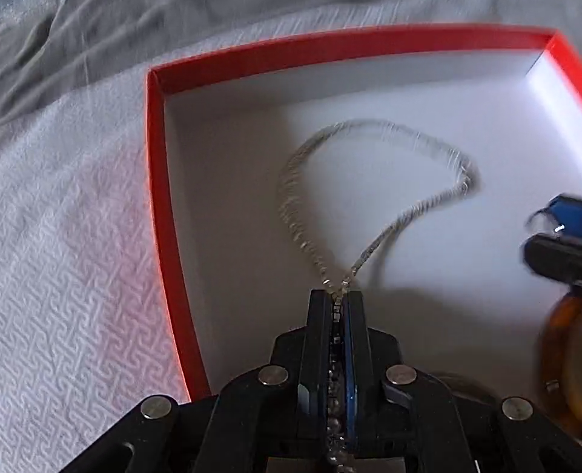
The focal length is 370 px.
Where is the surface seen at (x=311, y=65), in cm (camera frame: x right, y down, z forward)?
(0.7, -7.0, 14.2)

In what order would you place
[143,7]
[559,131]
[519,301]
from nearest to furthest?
[519,301]
[559,131]
[143,7]

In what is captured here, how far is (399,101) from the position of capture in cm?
16.4

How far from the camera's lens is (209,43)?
0.187 metres

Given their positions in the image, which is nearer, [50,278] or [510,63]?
[50,278]

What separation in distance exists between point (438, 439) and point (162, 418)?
55 mm

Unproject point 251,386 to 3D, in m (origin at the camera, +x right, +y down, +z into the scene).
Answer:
(-0.010, 0.034, 0.080)

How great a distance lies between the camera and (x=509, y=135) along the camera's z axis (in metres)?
0.161

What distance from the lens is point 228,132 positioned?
155 mm

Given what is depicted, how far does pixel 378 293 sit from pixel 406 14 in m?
0.173

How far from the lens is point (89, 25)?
7.95 inches

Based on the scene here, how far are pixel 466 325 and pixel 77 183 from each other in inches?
6.89

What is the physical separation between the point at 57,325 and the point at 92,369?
0.023 meters

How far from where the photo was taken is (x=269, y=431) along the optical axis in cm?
7.2

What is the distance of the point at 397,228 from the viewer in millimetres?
143

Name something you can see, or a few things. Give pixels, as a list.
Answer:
- silver chain necklace (376, 181)
- red box (158, 181)
- bed (25, 36)

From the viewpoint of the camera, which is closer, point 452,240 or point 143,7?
point 452,240

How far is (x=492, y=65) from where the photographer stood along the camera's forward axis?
6.41 inches
